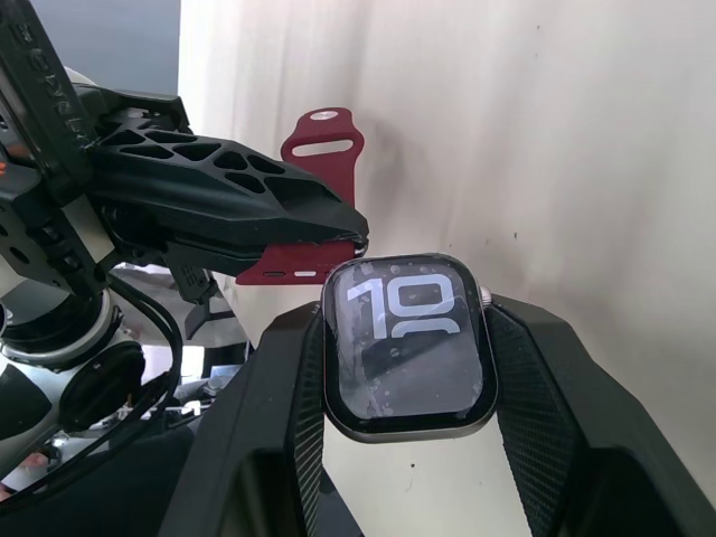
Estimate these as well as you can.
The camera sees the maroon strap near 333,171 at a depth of 14.9 centimetres.
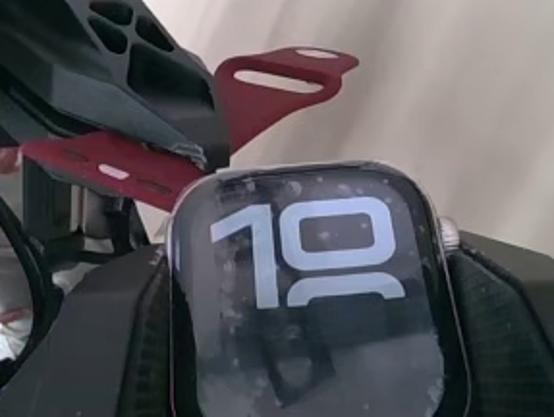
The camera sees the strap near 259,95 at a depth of 14.4 centimetres.
